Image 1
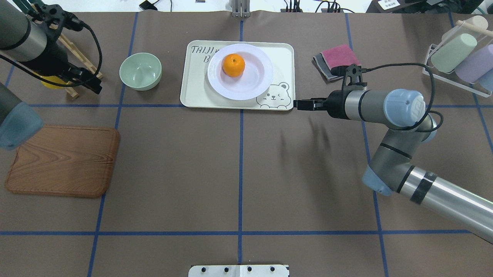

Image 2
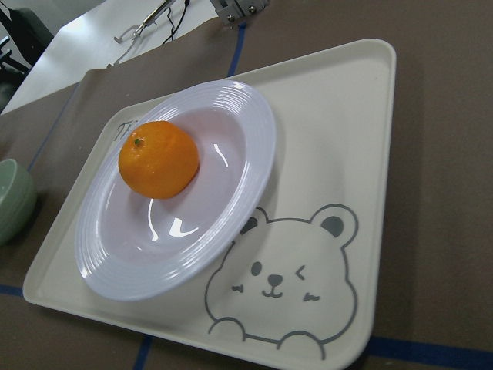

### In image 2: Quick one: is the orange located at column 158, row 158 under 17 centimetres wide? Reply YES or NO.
YES

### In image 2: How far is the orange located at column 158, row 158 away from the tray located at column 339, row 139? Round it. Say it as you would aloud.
sixteen centimetres

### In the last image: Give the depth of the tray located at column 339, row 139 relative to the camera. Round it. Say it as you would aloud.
twenty-eight centimetres

